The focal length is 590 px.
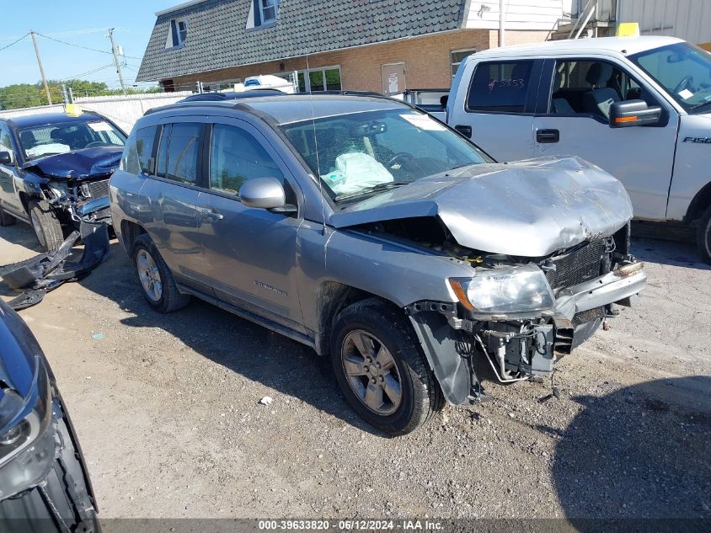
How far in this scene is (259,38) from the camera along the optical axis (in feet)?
64.8

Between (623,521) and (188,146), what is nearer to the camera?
(623,521)

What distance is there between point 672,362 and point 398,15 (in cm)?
1340

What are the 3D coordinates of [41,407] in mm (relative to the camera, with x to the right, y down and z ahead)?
(-1191, 534, 2230)

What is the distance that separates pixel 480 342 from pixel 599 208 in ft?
3.57

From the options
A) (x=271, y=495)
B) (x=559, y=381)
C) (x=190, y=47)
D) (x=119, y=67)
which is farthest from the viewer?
(x=119, y=67)

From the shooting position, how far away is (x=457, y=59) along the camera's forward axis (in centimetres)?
1511

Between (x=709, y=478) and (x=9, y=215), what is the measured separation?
1150 centimetres

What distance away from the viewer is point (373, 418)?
138 inches

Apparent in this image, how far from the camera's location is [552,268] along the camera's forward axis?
3.06 meters

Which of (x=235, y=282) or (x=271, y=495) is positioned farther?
(x=235, y=282)

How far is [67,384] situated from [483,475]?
3259 millimetres

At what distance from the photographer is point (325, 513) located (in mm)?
2961

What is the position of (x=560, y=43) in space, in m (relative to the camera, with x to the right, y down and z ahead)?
(2.28, -2.48, 6.54)

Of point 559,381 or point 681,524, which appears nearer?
point 681,524

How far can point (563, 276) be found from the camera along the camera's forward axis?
10.8 ft

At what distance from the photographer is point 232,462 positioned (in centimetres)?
342

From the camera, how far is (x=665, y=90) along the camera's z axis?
18.6 feet

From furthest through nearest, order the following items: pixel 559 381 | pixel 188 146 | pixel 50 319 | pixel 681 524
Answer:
1. pixel 50 319
2. pixel 188 146
3. pixel 559 381
4. pixel 681 524

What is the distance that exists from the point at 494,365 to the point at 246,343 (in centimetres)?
245

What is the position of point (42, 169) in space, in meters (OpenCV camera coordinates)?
(-4.29, -1.33, 8.06)

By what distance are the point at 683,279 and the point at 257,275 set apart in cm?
384

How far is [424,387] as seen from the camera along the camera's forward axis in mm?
3160
